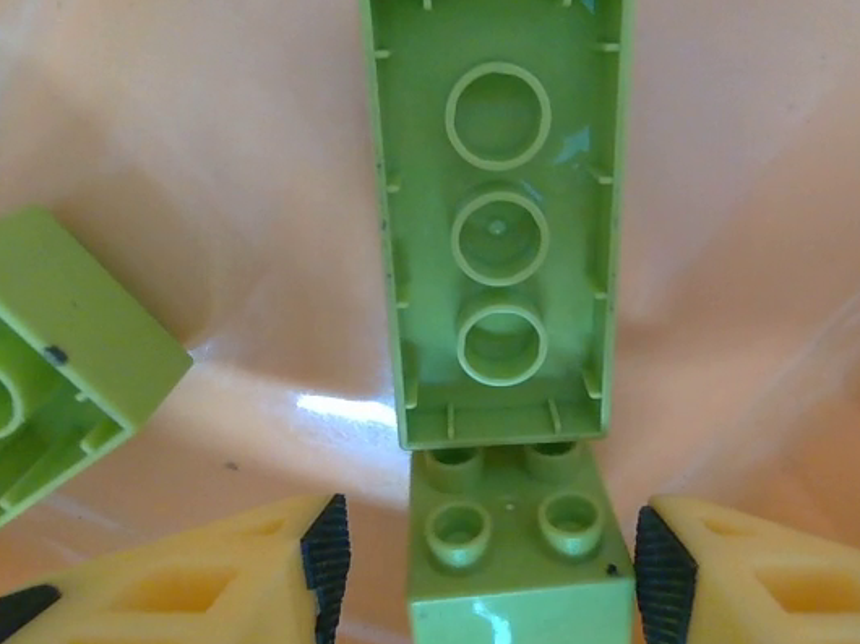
* **left-right and up-down from the gripper's centerline to the small lime green brick at pixel 516,562 (millimetres; positive means left and down):** -3, 0
* **tool-frame planar end effector move to the long green brick at pixel 500,221 (millimetres; use signs: + is left and down):** -1, -43
* **vertical aim offset for the orange tub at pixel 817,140, gripper frame (millimetres; count down as positive):** -50
